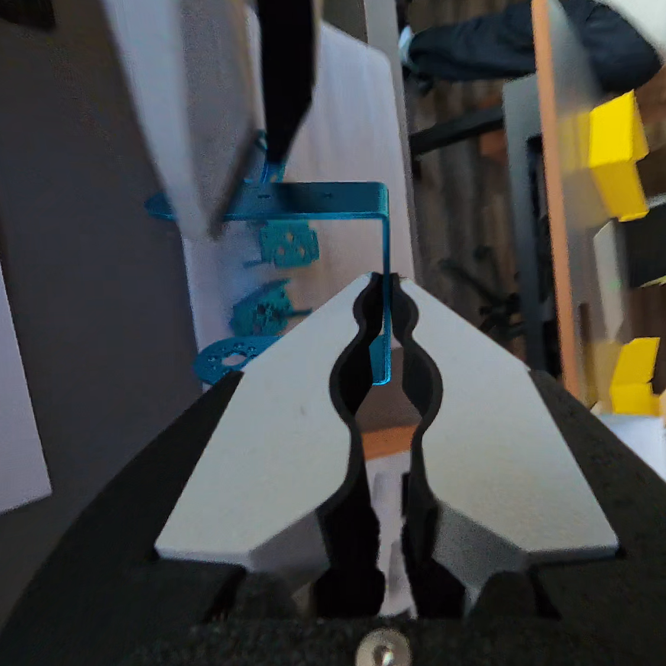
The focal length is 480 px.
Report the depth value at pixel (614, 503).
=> Depth: 6.5 centimeters.
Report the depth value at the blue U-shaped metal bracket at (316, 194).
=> Depth: 12.8 centimeters.
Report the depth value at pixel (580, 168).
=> Depth: 111.7 centimeters.
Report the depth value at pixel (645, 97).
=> Depth: 192.3 centimeters.
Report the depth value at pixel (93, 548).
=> Depth: 6.9 centimeters.
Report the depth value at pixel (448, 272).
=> Depth: 213.5 centimeters.
